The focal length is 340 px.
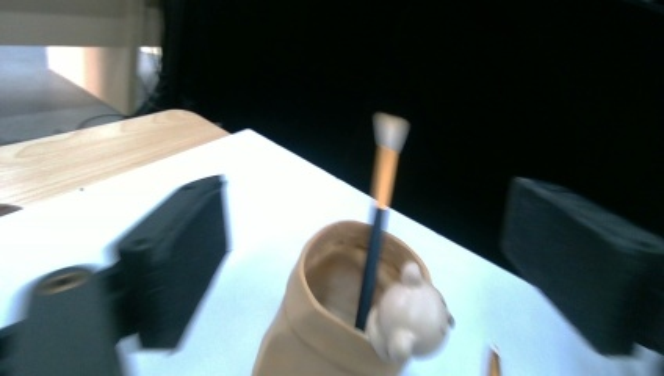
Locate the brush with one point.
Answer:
[376,227]

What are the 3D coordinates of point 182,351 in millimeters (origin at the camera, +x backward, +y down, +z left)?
(-177, 86, 78)

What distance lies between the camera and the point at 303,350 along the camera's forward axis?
0.460 ft

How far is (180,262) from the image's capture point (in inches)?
2.78

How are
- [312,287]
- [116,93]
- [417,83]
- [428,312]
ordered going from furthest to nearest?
[116,93] > [417,83] > [312,287] > [428,312]

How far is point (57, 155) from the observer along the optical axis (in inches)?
11.51

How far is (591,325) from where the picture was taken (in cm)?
6.6

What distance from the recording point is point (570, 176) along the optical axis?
79.5 centimetres

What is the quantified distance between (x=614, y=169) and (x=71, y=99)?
2097mm

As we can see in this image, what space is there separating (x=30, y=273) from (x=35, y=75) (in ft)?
6.75

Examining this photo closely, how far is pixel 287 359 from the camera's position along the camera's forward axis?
147 mm

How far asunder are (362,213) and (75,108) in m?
1.77

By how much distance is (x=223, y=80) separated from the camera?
1.23 m

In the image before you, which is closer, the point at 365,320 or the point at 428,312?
the point at 428,312

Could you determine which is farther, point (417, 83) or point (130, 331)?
point (417, 83)

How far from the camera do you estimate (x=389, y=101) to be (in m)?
0.95

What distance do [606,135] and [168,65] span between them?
134.1cm

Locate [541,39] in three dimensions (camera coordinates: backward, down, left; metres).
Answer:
(-0.728, -0.320, -0.452)
